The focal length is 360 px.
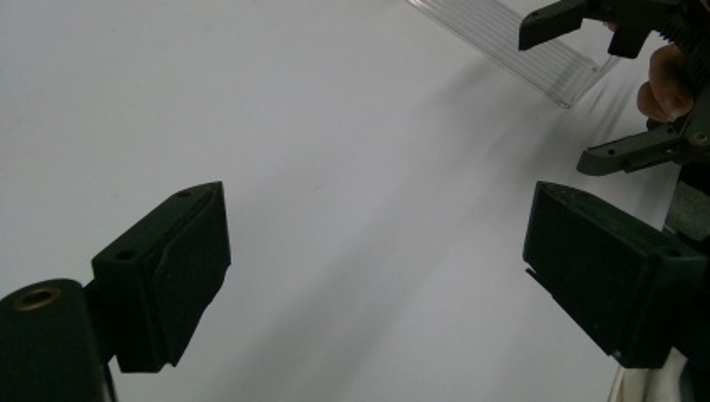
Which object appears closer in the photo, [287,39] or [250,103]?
[250,103]

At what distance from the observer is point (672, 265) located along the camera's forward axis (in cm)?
6.4

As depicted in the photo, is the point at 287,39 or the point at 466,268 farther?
the point at 287,39

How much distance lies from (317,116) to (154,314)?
0.671 ft

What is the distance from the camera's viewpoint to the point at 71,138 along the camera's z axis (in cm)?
20.7

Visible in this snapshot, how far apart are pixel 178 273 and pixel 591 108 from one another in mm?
374

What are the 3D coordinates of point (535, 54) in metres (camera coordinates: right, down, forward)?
(0.175, -0.143, 0.351)

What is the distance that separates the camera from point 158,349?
68 mm

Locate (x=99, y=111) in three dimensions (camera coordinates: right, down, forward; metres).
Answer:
(-0.155, -0.055, 0.219)

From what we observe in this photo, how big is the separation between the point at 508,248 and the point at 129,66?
0.277 meters

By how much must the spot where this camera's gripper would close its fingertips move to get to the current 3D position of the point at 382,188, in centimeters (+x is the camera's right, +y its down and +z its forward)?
(0.8, -1.6, 12.2)

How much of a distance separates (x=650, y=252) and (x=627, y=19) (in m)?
0.217

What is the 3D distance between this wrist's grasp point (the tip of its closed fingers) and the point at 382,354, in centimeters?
10.0

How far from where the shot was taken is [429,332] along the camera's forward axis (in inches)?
7.67

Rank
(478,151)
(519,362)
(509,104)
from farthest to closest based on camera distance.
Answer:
1. (509,104)
2. (478,151)
3. (519,362)

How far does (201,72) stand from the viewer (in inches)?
9.92

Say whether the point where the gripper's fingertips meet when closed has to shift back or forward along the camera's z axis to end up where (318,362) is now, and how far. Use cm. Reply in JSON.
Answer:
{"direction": "forward", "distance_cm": 6.2}

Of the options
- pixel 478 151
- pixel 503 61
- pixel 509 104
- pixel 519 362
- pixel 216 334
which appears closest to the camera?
pixel 216 334

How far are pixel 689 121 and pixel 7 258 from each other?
33.9cm

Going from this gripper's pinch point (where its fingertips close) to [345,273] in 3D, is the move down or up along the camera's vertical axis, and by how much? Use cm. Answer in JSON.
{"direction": "down", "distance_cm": 3.3}

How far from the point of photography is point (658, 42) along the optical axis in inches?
16.62

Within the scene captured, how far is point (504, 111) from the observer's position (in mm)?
301

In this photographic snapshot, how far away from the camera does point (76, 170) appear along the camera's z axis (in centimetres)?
19.7

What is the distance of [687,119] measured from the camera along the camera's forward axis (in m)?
0.185

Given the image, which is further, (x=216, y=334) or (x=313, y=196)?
(x=313, y=196)

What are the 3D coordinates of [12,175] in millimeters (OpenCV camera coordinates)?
(-179, -14, 189)

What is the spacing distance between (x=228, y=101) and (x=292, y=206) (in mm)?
90
